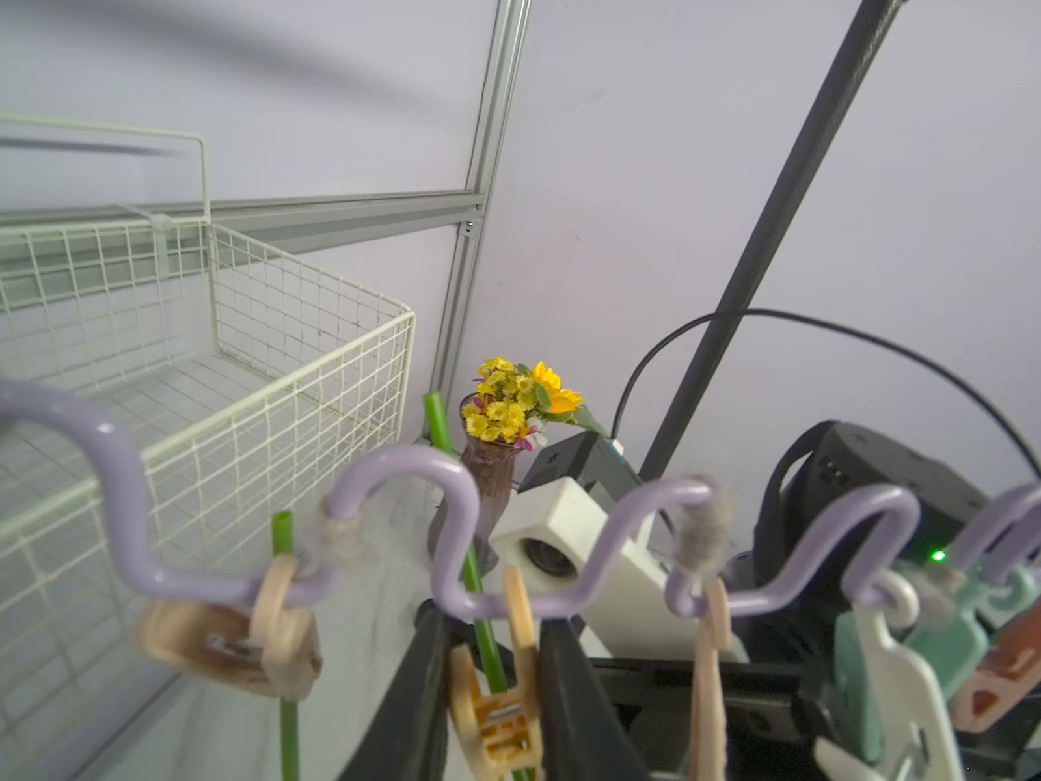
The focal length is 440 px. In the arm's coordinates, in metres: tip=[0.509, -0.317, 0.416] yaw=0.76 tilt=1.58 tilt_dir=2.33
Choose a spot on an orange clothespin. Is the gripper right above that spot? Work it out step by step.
Orange clothespin: pixel (494, 722)
Spot straight below the gripper: (497, 632)
Gap right in the image ≈ 0.000 m
Gap up in the image ≈ -0.014 m
Image right, in the arm's axes = (cos(yaw), sin(yaw)) = (cos(0.76), sin(0.76)) = (0.725, 0.689)
Image up, in the arm's axes = (-sin(yaw), cos(yaw)) = (-0.689, 0.725)
Move = gap right * image right + gap up * image up = 0.000 * (0.725, 0.689) + (-0.014) * (-0.689, 0.725) = (0.010, -0.010) m
Goal = tip + move = (0.509, -0.317) + (0.010, -0.010) = (0.519, -0.327) m
Distance to move = sqrt(0.010^2 + (-0.010)^2) = 0.014 m
Lined up (within 0.02 m)? 0.014 < 0.02, so yes
